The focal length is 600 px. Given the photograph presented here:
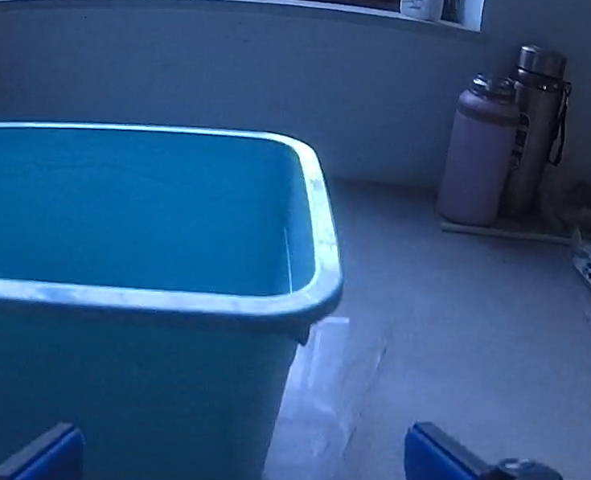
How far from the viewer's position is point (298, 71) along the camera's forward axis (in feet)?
2.593

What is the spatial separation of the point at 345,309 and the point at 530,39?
1.594 feet

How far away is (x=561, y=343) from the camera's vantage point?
0.553m

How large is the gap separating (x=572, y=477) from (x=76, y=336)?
1.209ft

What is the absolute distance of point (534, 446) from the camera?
42.4cm

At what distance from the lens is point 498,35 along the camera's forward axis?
0.763 meters

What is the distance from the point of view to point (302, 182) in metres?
0.369

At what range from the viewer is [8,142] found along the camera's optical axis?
413mm

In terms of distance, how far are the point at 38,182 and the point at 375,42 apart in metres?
0.509

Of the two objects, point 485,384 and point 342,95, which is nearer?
point 485,384

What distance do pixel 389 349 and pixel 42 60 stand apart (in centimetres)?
60.9

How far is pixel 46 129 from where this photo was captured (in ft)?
1.356

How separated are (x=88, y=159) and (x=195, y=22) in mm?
403

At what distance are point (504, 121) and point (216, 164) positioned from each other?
0.427 meters

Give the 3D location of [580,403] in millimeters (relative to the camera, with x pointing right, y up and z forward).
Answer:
(255, -138, 475)

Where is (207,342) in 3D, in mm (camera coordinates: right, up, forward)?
(-38, -44, 253)

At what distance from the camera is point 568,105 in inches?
31.36

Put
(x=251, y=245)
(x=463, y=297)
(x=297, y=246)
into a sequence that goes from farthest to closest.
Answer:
1. (x=463, y=297)
2. (x=251, y=245)
3. (x=297, y=246)

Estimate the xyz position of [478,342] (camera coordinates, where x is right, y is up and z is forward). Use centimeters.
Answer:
(17.2, -9.4, 54.0)

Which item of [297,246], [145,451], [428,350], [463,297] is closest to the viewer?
[145,451]

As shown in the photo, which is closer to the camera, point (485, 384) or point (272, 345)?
point (272, 345)

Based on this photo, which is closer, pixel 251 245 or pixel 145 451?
pixel 145 451

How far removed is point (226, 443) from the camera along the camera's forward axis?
0.959 ft
